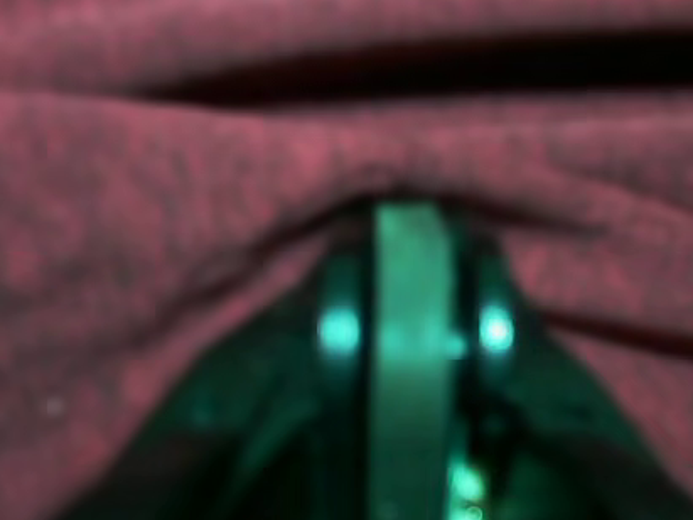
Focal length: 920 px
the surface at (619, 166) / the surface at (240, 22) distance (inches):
2
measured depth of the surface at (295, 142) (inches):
5
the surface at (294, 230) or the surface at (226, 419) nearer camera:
surface at (226, 419)
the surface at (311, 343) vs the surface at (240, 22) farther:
surface at (240, 22)
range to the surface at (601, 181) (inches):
5
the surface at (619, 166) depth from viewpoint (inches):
5
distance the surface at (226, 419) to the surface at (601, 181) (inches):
3
